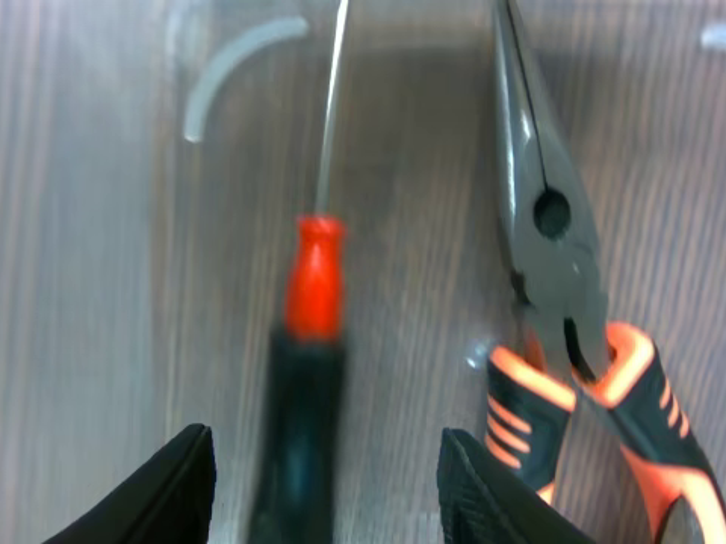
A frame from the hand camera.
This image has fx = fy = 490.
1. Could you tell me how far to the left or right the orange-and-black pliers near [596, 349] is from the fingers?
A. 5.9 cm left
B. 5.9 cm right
B
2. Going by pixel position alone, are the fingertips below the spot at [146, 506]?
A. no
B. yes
A
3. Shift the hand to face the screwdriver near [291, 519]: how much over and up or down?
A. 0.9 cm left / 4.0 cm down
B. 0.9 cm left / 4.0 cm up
A
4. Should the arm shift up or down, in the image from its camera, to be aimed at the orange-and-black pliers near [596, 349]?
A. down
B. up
B
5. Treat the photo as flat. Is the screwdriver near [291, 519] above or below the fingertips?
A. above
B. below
B
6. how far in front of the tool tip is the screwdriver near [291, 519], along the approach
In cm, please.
1.7 cm.
